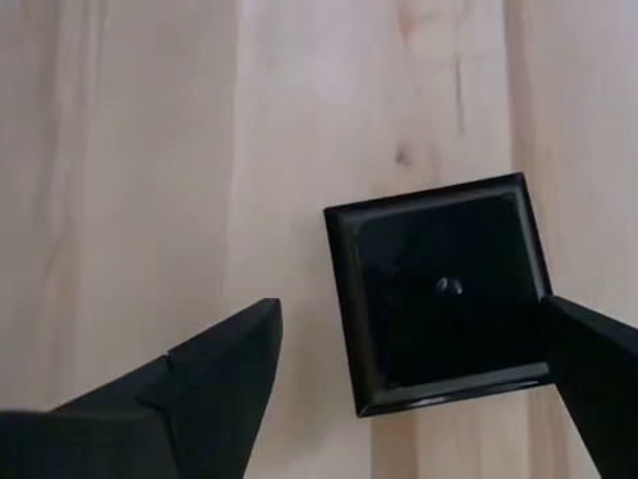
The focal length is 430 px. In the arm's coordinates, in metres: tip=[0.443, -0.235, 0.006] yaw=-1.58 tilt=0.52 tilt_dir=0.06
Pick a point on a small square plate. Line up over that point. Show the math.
Small square plate: pixel (439, 289)
Going straight down, the gripper lands at: (417, 313)
Gap right in the image ≈ 0.005 m
Gap up in the image ≈ 0.005 m
Image right, in the arm's axes = (cos(yaw), sin(yaw)) = (cos(-1.58), sin(-1.58)) = (-0.009, -1.000)
Image up, in the arm's axes = (-sin(yaw), cos(yaw)) = (1.000, -0.009)
Move = gap right · image right + gap up · image up = 0.005 · (-0.009, -1.000) + 0.005 · (1.000, -0.009) = (0.005, -0.005) m
Target = tip + move = (0.443, -0.235) + (0.005, -0.005) = (0.448, -0.240) m
Length of the move = √(0.005² + (-0.005)²) = 0.007 m
Lined up already (within 0.02 m)? 0.007 < 0.02, so yes
